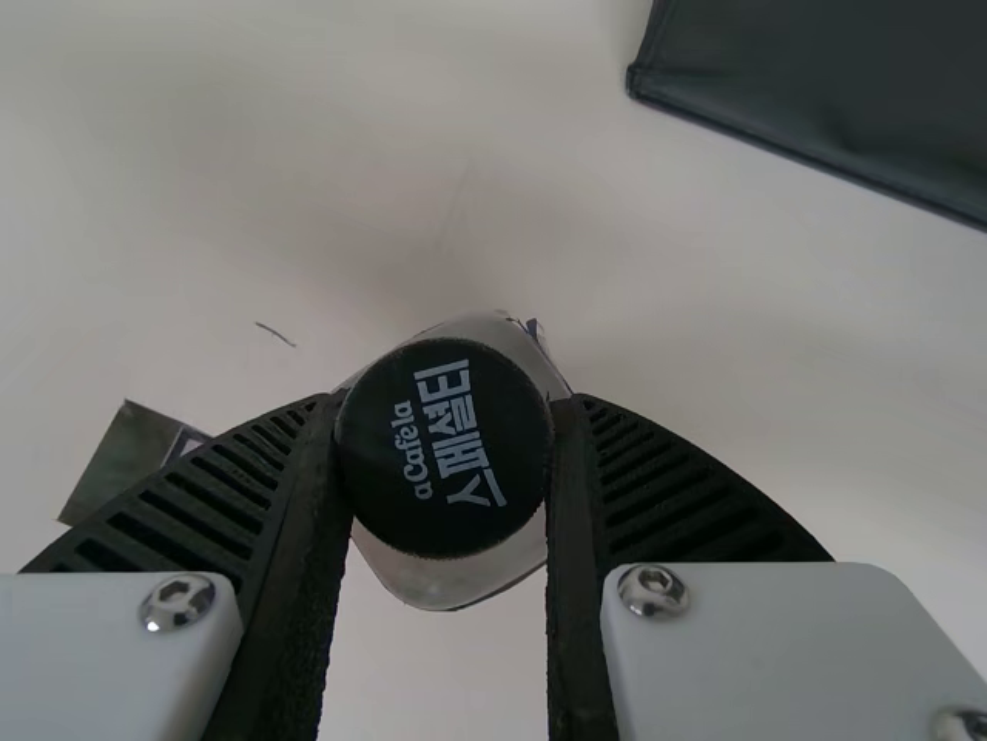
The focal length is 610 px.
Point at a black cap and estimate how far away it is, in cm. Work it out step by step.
Pixel: (443, 428)
Opposite edges: (430, 341), (461, 555)
Size in the image = sqrt((461 - 430)**2 + (555 - 341)**2) = 216 px
Physical size ~ 3.7 cm
Distance from the camera = focal length * physical size / size in the image = 610 * 3.7 / 216 = 10.4 cm
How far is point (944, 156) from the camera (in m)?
0.287
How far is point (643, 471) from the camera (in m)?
0.092
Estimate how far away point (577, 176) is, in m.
0.310
